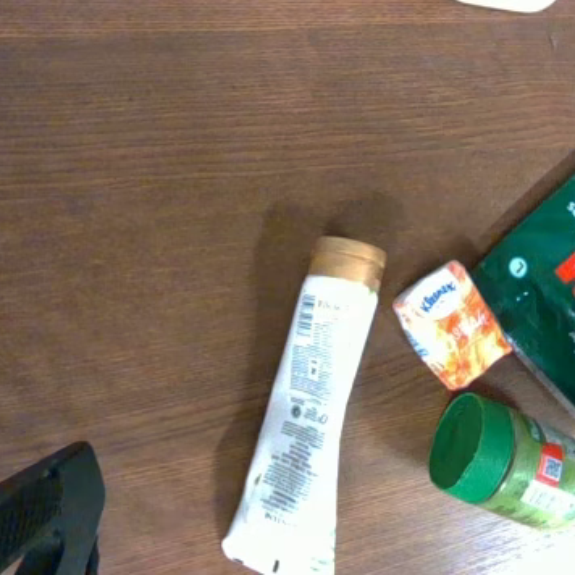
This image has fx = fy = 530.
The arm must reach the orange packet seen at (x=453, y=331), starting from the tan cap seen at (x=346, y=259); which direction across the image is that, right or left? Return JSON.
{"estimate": "right"}

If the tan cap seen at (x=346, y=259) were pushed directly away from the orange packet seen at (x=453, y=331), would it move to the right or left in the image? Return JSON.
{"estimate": "left"}

